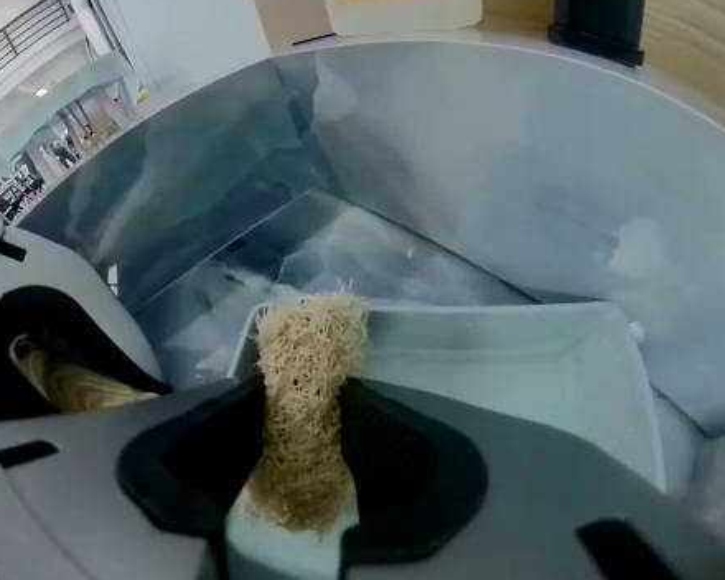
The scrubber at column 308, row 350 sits 0.100 m from the camera.
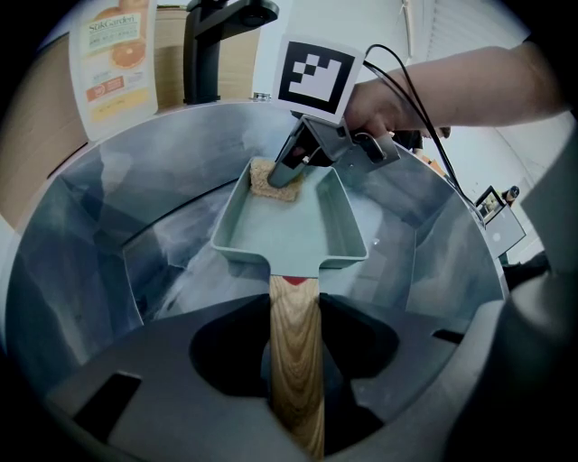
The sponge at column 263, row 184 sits 0.216 m from the camera.
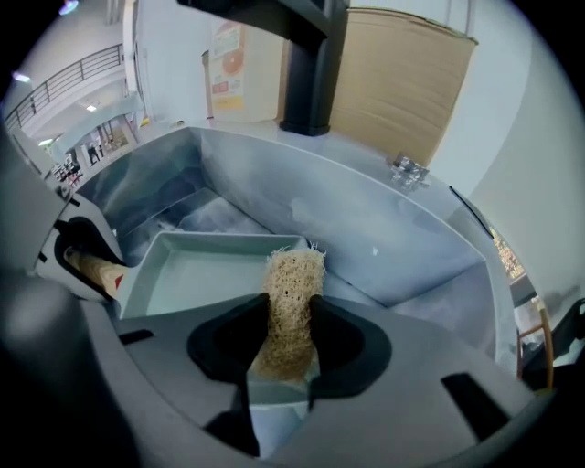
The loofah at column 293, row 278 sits 0.099 m from the camera.
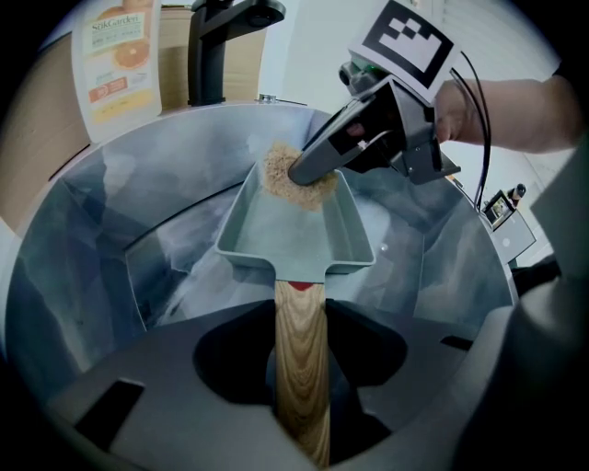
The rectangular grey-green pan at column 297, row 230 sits 0.193 m from the camera.
